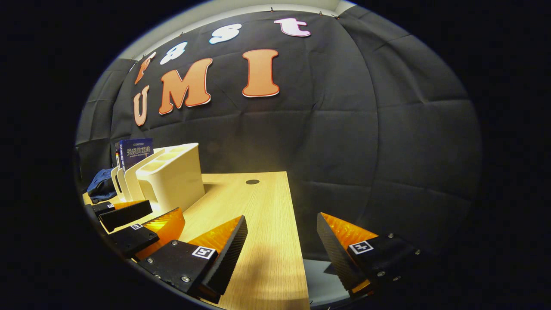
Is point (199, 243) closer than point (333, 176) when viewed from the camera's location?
Yes

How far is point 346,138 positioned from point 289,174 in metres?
0.340

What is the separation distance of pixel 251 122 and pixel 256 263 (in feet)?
1.912

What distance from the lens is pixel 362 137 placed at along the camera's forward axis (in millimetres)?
538

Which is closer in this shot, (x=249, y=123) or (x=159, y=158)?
(x=159, y=158)

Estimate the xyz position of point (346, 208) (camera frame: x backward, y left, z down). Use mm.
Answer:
(-630, -376, 295)

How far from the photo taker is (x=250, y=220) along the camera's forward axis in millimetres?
287

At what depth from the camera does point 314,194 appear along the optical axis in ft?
2.236

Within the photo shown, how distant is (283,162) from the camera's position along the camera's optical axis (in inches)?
26.09

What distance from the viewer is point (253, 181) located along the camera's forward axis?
56.4 centimetres

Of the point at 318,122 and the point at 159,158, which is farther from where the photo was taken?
the point at 318,122

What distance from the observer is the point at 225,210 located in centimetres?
32.8

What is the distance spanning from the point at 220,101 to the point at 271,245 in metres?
0.641

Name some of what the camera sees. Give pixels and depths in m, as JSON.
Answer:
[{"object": "bookshelf", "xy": [172, 178], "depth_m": 0.271}]

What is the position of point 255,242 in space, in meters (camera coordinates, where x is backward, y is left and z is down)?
(-0.210, 0.038, 0.173)

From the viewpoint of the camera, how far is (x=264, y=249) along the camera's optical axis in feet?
0.624

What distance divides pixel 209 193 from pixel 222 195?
5.7 centimetres

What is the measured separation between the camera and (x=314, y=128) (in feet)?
1.964
